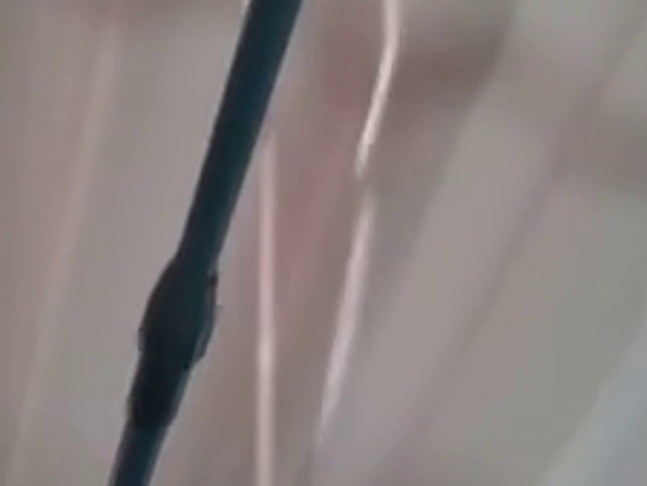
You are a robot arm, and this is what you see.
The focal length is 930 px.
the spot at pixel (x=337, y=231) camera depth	62.1 centimetres.
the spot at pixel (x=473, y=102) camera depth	57.2 centimetres.
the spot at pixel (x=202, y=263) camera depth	40.7 centimetres.
